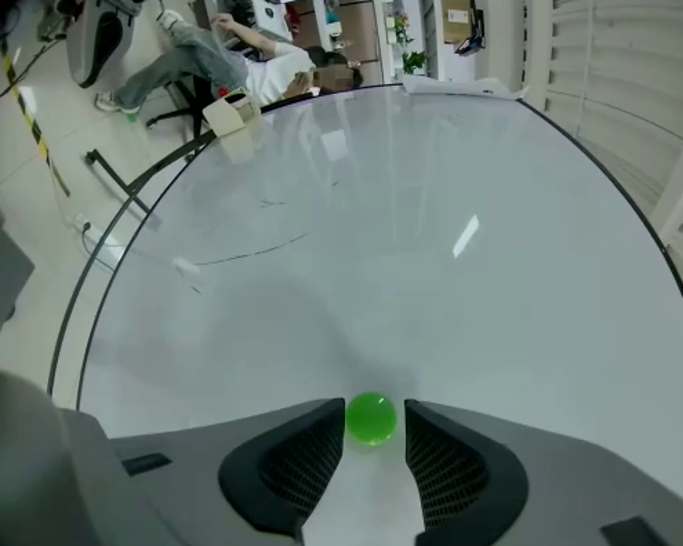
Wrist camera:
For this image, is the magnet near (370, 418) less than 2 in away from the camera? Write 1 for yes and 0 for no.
0
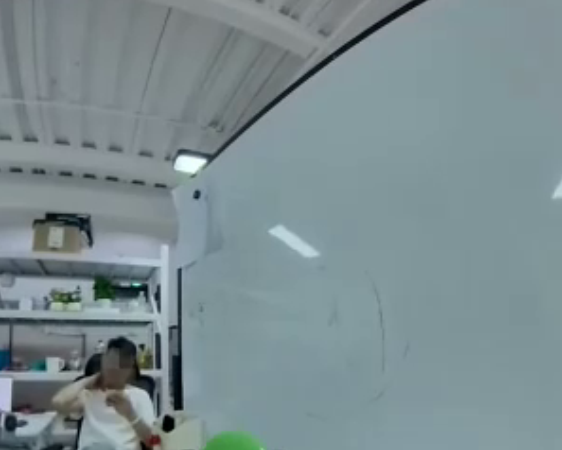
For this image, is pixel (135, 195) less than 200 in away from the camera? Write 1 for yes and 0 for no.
1
